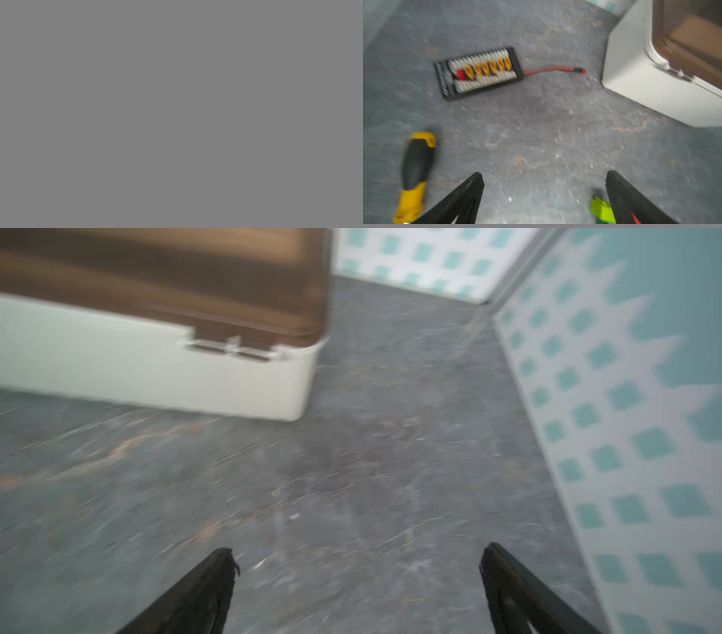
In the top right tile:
[request] Operator check: the connector board @ column 480, row 73 left or right of TCP?
(1) right
(2) left
[reply] 2
[request] Quick one: in the hand's frame, is the connector board @ column 480, row 73 up or down from the tool line, and how far?
(1) up: 0.039 m
(2) down: 0.039 m
[reply] 1
